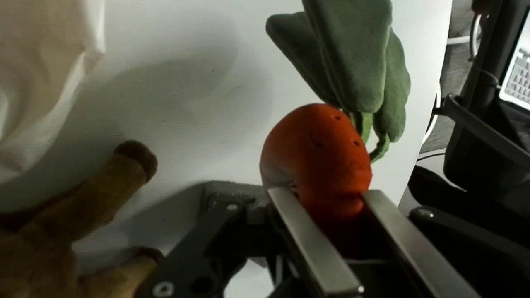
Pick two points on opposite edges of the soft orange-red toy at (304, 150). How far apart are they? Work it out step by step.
True span ~ 5.0 cm
Edges: (275, 126), (360, 197)
Span in the image = sqrt((360 - 275)**2 + (197 - 126)**2) = 111 px
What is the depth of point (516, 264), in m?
0.093
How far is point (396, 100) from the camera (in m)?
0.163
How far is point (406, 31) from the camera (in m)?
0.276
